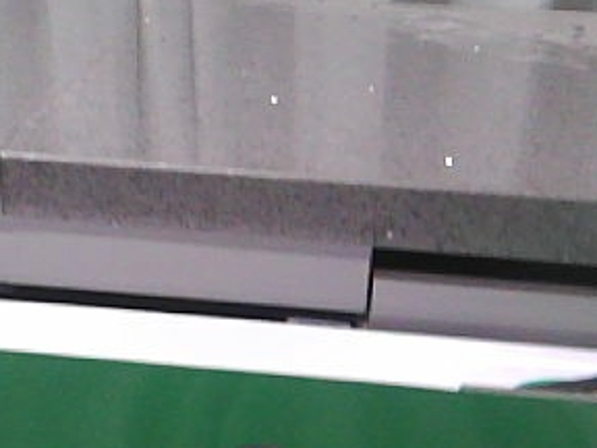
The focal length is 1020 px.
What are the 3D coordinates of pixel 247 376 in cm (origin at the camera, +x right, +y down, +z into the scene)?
(-2.1, 6.3, 42.0)

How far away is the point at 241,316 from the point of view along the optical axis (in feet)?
2.063

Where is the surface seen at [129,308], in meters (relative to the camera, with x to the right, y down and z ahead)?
(-0.105, 0.052, 0.626)

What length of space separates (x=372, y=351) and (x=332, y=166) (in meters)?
0.110

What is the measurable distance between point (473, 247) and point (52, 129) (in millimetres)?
267

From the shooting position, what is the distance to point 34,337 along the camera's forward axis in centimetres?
57.2

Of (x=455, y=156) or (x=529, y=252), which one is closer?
(x=529, y=252)

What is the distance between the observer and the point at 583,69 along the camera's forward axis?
0.883m

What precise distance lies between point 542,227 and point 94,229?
0.259 metres

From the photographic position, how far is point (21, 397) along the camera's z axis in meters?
0.393

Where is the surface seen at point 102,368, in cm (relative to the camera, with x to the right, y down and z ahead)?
(-8.1, 6.0, 41.6)

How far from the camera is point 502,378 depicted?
0.578 m

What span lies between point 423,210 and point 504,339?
10.4 cm

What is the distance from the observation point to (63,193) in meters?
0.588

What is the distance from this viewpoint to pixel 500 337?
62.7 cm

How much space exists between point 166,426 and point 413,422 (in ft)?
0.314

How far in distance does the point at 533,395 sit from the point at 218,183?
9.13 inches

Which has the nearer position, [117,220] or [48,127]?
[117,220]

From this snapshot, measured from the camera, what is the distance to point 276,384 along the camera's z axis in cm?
41.5

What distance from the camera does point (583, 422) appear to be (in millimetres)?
409
